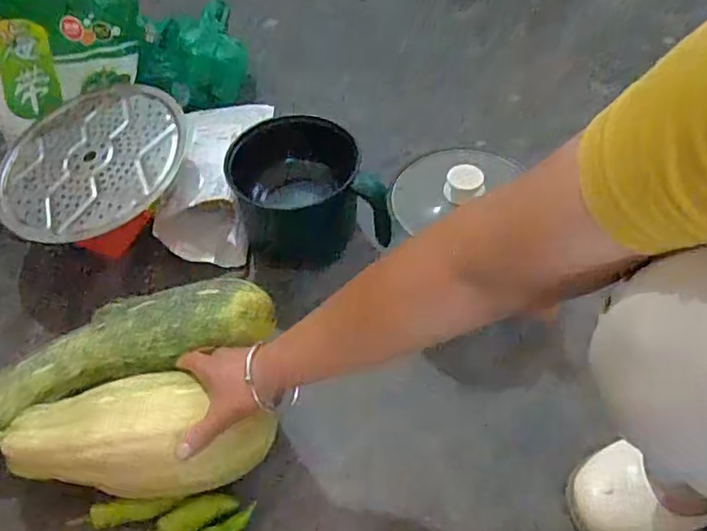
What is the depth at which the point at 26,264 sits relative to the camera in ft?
2.617

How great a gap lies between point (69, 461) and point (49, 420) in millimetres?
51

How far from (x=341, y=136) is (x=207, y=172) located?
0.194 meters

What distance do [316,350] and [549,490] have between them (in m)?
0.307

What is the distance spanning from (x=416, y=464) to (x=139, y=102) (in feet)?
1.988

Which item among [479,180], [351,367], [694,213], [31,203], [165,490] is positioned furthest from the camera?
[31,203]

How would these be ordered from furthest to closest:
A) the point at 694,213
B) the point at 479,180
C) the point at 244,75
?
the point at 244,75, the point at 479,180, the point at 694,213

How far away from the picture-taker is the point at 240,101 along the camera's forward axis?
1.031 metres

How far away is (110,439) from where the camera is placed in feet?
1.851

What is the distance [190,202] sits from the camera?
776mm

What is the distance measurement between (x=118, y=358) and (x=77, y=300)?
20.8 cm

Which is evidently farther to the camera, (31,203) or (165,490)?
(31,203)

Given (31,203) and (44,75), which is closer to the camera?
(31,203)

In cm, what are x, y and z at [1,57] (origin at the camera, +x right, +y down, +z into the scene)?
(-49.8, -29.3, 80.1)

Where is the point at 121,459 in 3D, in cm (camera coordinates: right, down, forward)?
(-22.5, 18.6, 56.6)

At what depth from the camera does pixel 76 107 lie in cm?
84.5

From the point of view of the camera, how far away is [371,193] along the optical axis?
28.93 inches

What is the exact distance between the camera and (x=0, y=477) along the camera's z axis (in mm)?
660

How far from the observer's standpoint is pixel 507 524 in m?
0.601

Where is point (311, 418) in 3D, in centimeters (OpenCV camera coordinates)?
(-4.7, 16.7, 65.1)

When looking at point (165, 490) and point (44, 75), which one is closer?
point (165, 490)

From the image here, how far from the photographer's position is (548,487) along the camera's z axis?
0.619 m

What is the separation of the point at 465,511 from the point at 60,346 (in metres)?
0.476
